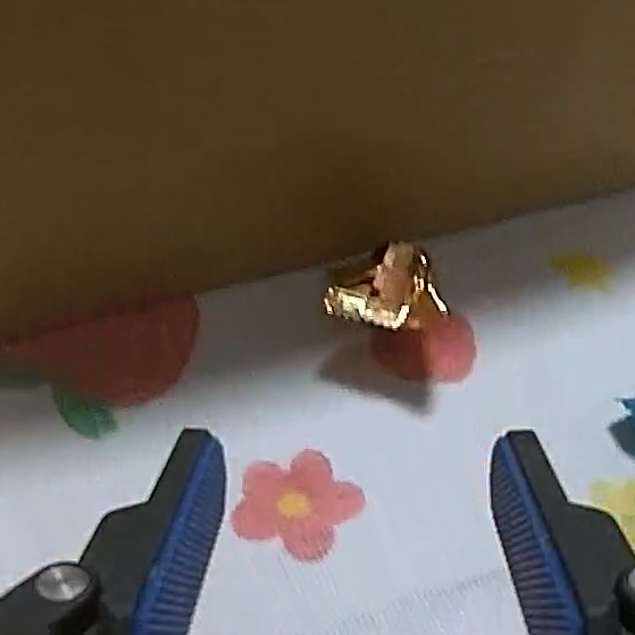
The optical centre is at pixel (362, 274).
Prompt: In cm, what is the displacement from the camera's optical center to the gold-wrapped snack? Use the axes x right, y down, z forward.
Response: (0.7, 0.6, 20.9)

